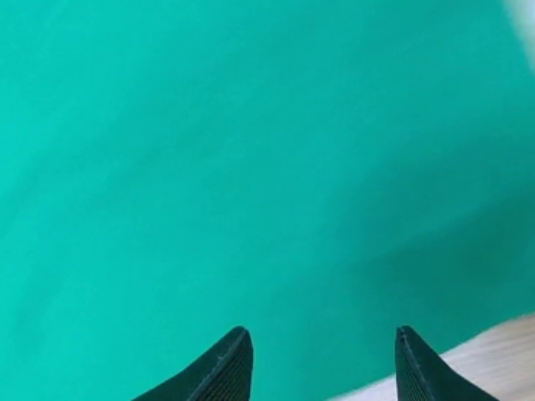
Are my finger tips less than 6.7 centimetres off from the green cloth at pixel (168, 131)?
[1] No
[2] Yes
[1] No
